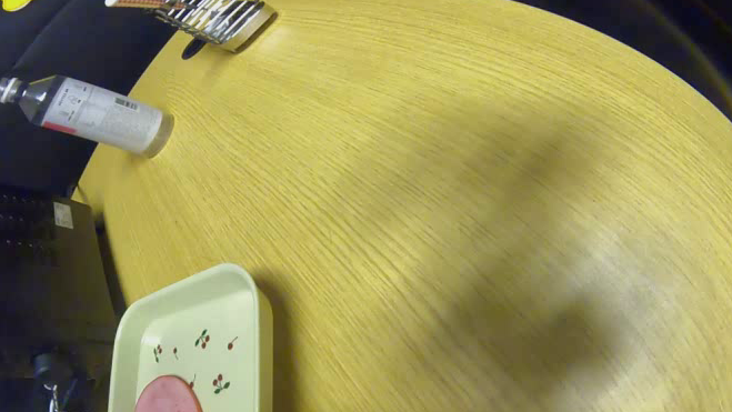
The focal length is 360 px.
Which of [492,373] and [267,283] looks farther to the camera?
[267,283]

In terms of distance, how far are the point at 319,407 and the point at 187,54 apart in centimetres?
46.2

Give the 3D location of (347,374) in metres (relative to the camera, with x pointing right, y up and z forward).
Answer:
(-0.006, -0.096, 0.164)

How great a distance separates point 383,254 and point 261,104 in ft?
0.557

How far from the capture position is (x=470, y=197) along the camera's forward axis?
0.169 m

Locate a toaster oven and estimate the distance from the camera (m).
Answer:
(18,328), 0.156 m

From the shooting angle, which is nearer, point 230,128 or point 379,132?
point 379,132

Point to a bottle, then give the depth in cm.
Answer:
(91, 111), 27.1 cm

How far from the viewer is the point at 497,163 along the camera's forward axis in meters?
0.168

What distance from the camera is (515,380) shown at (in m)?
0.129

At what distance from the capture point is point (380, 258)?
18.0 cm

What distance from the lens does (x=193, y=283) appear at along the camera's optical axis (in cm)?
18.4

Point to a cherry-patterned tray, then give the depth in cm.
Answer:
(202,317), 19.3 cm

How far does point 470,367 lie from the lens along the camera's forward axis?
0.140 m

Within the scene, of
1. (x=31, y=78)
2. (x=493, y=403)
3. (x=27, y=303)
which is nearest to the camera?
(x=493, y=403)

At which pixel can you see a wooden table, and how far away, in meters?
(447, 215), 0.172 meters

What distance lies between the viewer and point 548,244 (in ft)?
0.479

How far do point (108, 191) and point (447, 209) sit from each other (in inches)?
16.32

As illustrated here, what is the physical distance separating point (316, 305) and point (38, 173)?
0.715 meters

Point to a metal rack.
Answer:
(213, 8)

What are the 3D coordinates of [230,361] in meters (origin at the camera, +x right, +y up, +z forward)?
(-0.069, -0.093, 0.164)

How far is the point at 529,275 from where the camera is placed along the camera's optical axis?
0.476 feet
